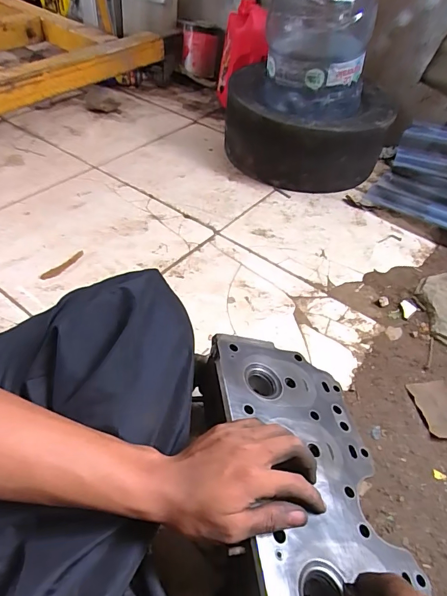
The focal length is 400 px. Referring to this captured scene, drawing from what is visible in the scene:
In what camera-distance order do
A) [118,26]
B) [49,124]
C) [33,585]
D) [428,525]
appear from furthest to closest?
[118,26]
[49,124]
[428,525]
[33,585]

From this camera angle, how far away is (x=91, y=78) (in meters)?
1.155

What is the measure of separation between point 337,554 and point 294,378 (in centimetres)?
19.3

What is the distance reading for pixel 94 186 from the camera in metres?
0.976

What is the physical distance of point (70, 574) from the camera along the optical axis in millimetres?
337

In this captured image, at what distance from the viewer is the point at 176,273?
79.5cm

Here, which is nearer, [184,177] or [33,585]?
[33,585]

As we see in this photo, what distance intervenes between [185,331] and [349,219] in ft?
2.084

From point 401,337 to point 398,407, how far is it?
14.6cm

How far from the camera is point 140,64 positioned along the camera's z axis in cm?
124.4

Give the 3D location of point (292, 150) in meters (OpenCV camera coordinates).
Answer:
(0.155, -0.331, 0.894)

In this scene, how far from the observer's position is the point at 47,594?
32.3 cm

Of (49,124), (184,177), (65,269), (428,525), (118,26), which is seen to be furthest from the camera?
(118,26)

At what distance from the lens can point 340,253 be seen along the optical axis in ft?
2.800

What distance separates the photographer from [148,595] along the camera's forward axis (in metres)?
0.358

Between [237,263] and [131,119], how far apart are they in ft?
2.362

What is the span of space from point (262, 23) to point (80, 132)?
0.588 m

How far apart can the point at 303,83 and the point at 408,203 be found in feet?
1.211

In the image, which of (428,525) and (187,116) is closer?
(428,525)

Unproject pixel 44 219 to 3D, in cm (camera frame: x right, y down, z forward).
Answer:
(-39.7, -17.4, 88.3)

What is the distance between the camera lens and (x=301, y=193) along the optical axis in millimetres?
994

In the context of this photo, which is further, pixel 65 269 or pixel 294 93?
pixel 294 93

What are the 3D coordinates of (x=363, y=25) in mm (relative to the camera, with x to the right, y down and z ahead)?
(283, -553, 808)
